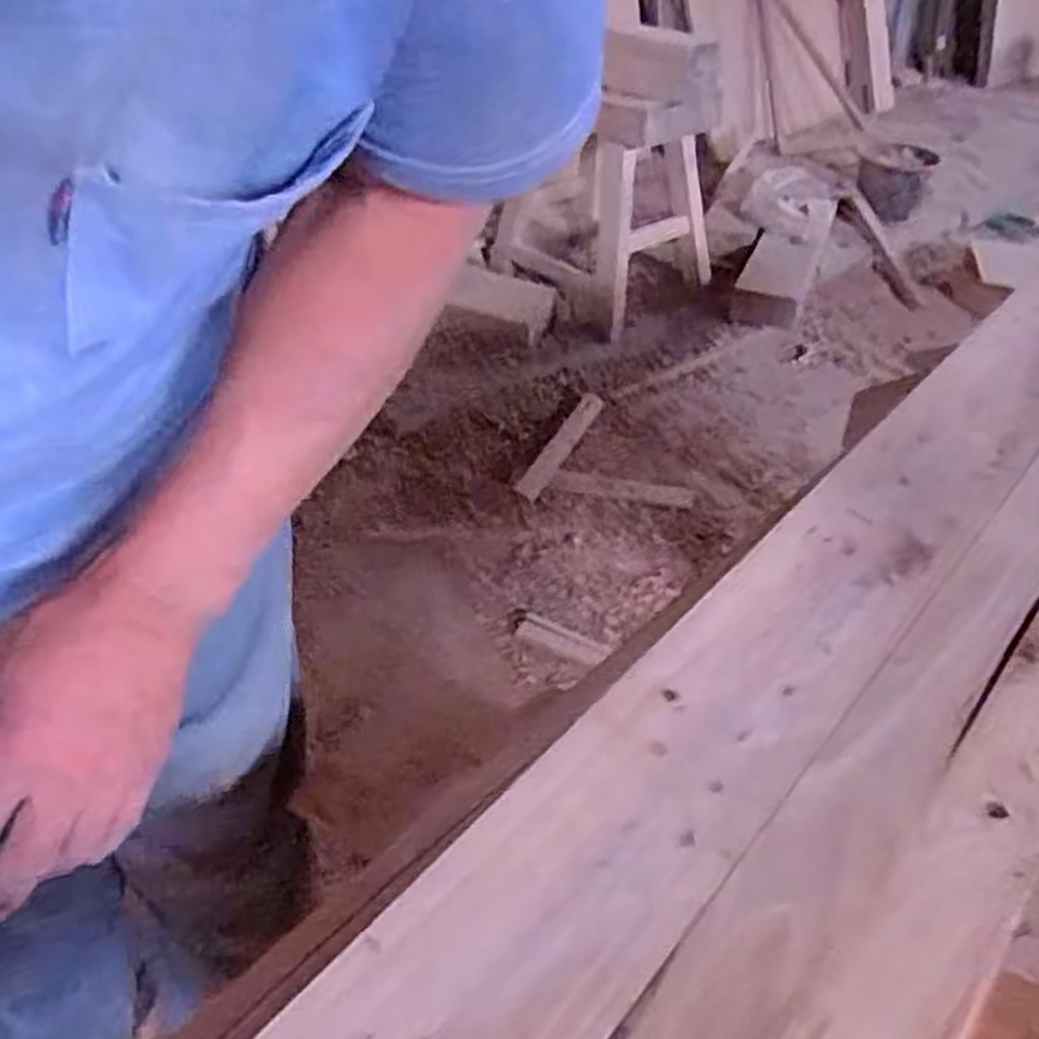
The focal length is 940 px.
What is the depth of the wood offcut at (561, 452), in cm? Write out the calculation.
Opposite edges: (599, 396), (521, 496)
True size ≈ 25.5 cm
Apparent size = √((599 − 521)² + (496 − 396)²) = 127 px
Depth = focal length × true size / apparent size = 940 × 25.5 / 127 = 188.7 cm
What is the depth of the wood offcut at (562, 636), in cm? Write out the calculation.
Opposite edges: (516, 621), (606, 659)
True size ≈ 15.1 cm
Apparent size = √((606 − 516)² + (659 − 621)²) = 98 px
Depth = focal length × true size / apparent size = 940 × 15.1 / 98 = 144.8 cm
